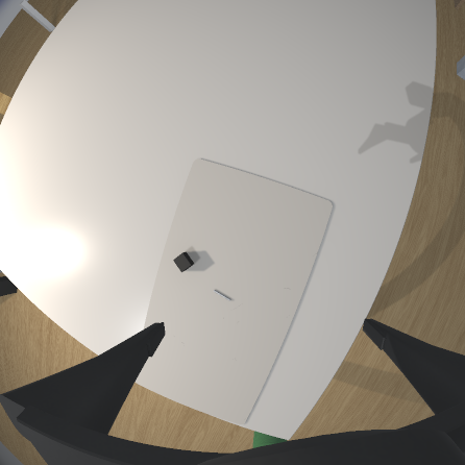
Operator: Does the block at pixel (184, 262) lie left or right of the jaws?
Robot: left
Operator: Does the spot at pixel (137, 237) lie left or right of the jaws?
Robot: left
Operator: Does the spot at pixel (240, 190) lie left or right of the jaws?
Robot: left
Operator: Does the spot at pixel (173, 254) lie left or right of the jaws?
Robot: left
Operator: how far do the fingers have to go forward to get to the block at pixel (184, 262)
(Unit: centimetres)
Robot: 26.8cm
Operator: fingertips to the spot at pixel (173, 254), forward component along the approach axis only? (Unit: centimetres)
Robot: 28.9cm
